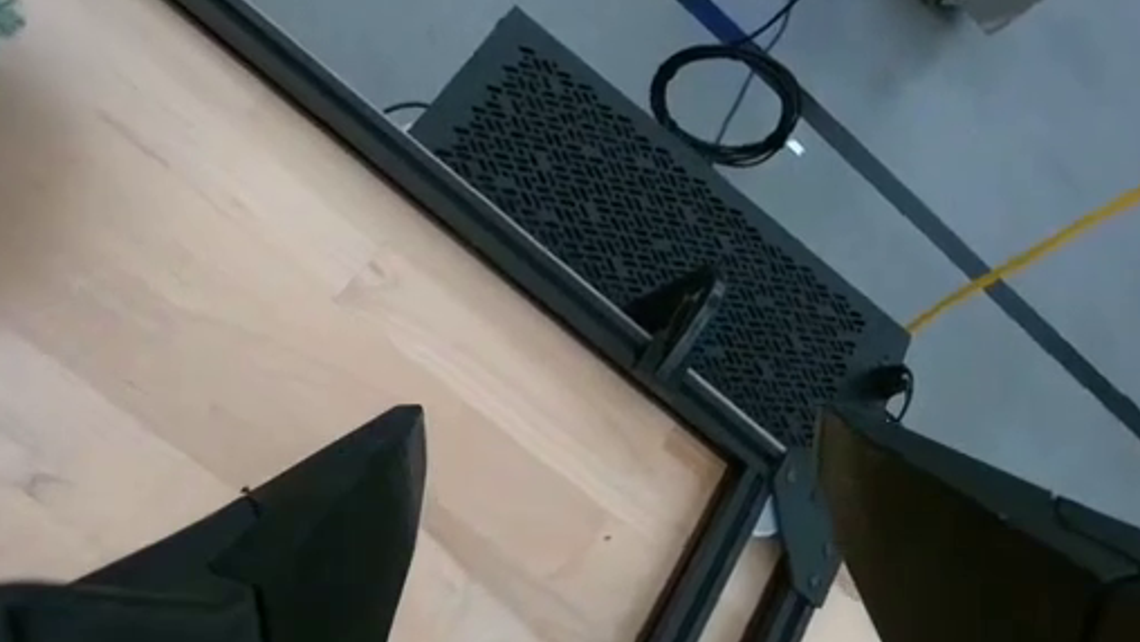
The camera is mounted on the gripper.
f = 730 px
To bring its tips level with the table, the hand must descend 0.271 m.
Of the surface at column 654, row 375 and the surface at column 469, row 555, the surface at column 654, row 375 is higher.
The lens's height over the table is 0.371 m.
